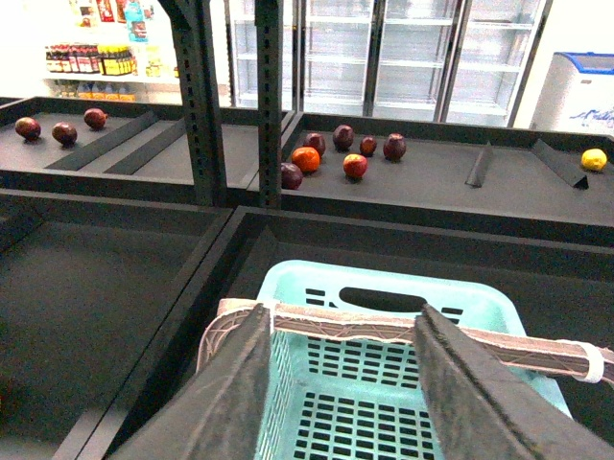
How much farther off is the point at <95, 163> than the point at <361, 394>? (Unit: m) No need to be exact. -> around 0.80 m
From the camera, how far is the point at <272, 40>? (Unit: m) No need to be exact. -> around 0.70 m
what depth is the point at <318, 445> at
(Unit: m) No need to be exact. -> around 0.48 m
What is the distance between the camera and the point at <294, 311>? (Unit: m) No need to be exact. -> around 0.26 m
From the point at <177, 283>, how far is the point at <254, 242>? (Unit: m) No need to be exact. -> around 0.24 m
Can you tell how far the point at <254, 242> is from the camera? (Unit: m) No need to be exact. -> around 0.86 m
